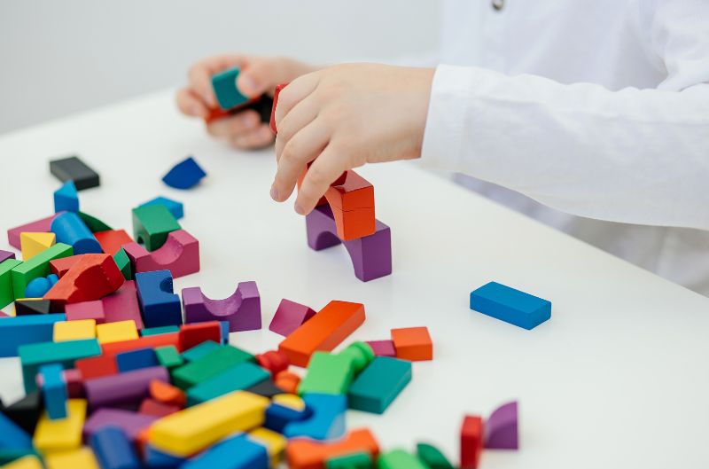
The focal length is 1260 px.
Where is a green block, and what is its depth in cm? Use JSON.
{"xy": [227, 382], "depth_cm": 59.7}
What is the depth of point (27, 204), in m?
0.822
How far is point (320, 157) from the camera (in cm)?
68.4
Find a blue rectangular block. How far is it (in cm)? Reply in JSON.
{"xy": [510, 305], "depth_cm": 66.6}
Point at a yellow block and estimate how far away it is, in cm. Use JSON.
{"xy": [207, 423], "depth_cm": 55.8}
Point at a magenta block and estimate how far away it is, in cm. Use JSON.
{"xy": [358, 249], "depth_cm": 71.0}
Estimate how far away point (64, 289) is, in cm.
67.4
